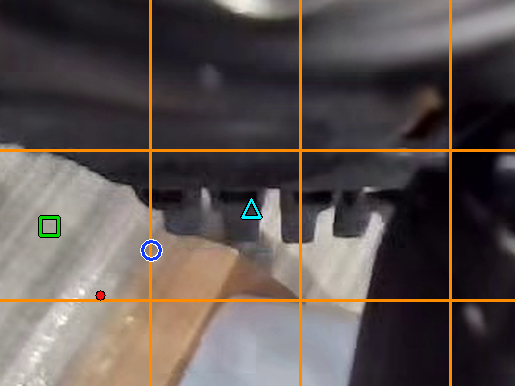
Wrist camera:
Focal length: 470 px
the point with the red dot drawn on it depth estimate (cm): 67
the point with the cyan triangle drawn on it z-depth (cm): 13
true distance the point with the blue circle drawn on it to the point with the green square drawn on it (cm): 13
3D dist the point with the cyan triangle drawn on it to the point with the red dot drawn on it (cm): 60
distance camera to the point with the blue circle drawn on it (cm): 67
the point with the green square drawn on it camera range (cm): 64
